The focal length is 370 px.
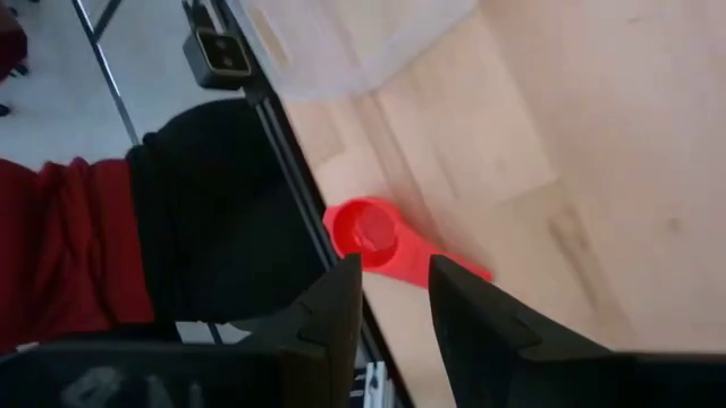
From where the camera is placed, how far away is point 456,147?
0.27 meters

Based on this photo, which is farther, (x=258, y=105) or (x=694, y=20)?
(x=258, y=105)

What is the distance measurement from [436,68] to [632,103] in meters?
0.12

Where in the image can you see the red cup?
(374, 234)

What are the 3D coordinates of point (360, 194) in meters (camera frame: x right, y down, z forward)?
(-0.001, -0.008, 0.320)

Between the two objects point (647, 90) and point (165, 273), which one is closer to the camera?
point (647, 90)

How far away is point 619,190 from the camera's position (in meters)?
0.22

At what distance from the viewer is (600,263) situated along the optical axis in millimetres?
234

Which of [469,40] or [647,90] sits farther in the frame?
[469,40]

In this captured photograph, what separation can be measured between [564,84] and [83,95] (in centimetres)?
204.1

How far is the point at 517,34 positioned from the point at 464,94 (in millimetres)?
48

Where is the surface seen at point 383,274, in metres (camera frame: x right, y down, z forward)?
(0.018, 0.058, 0.298)

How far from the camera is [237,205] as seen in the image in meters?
0.41

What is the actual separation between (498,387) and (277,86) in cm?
32.5

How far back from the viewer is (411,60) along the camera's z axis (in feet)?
0.89

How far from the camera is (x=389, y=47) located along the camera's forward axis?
10.92 inches

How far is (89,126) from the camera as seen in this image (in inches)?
66.23

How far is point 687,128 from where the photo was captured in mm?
199
